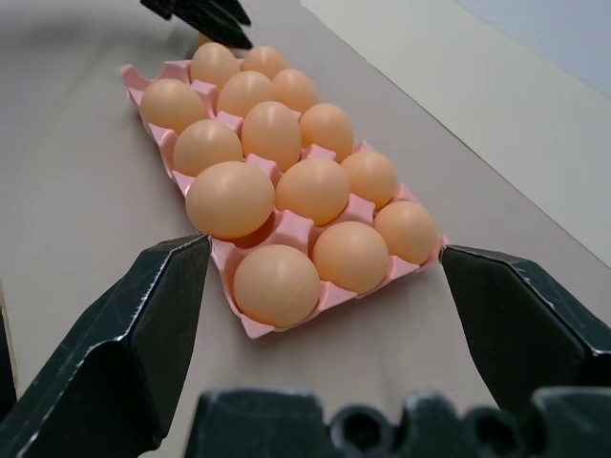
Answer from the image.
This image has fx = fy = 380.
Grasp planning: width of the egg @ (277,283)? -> ~4.0 centimeters
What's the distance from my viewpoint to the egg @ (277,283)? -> ~16.9 centimeters
